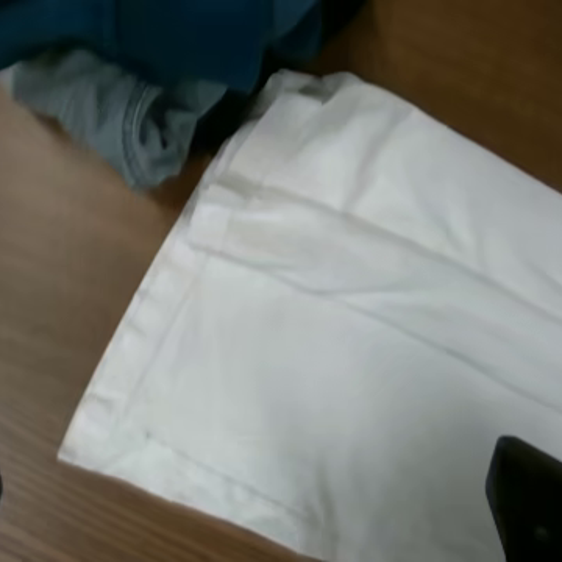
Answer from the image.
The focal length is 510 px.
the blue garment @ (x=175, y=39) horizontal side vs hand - Left
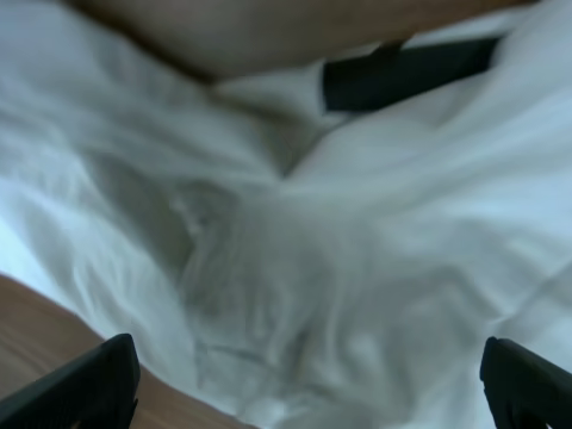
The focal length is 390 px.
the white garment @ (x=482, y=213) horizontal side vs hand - Right
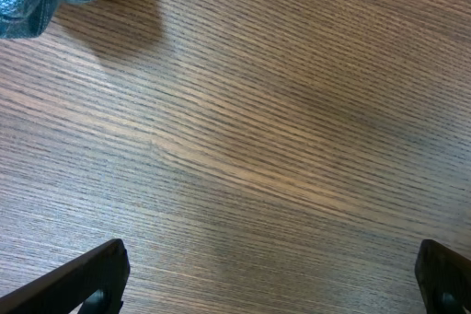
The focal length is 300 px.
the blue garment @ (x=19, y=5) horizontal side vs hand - Left
